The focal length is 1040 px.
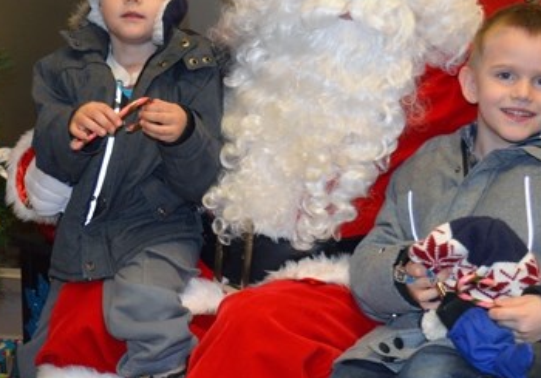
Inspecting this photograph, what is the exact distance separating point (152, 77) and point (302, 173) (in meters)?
0.37

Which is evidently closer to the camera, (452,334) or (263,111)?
(452,334)

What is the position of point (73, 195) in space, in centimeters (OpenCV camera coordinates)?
(-41, 1, 213)

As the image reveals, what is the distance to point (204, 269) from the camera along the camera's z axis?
7.40 ft

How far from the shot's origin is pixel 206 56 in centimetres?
222

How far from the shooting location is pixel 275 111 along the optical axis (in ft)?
7.22

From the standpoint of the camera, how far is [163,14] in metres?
2.22

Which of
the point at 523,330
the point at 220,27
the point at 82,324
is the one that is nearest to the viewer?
the point at 523,330

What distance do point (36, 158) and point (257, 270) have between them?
1.73 ft

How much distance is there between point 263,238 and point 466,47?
0.60 metres

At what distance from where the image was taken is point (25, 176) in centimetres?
228

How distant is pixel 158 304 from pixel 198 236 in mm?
289

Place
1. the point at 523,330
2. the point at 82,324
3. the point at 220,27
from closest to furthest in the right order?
the point at 523,330, the point at 82,324, the point at 220,27

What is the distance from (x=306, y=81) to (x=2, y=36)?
2.35 metres

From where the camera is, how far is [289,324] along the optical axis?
70.4 inches

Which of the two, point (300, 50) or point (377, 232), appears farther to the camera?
point (300, 50)

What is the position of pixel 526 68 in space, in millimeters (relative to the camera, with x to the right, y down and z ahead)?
(444, -210, 1826)

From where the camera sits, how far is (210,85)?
7.36ft

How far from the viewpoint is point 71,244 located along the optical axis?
6.94 feet

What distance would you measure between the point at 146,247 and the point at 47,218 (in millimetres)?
293

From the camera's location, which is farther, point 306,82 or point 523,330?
point 306,82

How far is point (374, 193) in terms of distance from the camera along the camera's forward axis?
7.05 ft

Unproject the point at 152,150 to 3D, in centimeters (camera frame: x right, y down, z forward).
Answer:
(-24, -8, 211)
